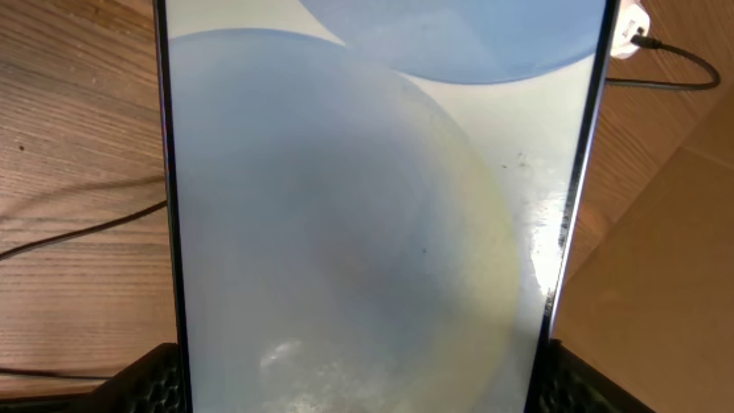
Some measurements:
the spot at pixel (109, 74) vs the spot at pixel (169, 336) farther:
The spot at pixel (169, 336).
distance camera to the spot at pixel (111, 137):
11.5 inches.
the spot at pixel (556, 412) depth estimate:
3.4 inches.
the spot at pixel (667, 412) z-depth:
27.8 inches.
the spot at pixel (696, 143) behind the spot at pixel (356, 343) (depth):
26.1 inches.
